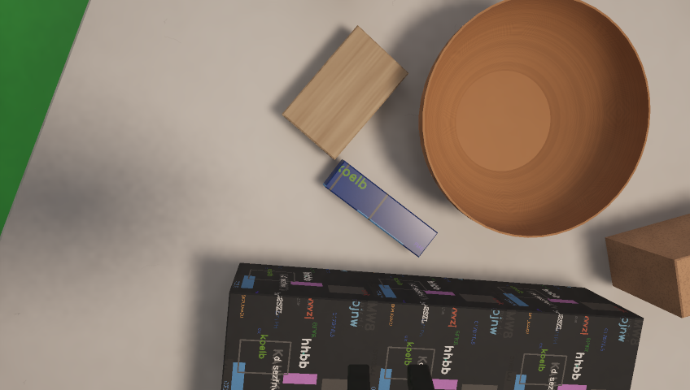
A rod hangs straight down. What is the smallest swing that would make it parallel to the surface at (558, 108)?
Approx. 60 deg

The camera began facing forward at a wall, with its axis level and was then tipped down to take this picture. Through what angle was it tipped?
Approx. 80 deg

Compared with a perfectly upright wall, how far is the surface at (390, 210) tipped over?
Approx. 90 deg

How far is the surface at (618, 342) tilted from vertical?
Approx. 90 deg

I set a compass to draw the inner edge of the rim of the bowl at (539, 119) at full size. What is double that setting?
Approx. 142 millimetres

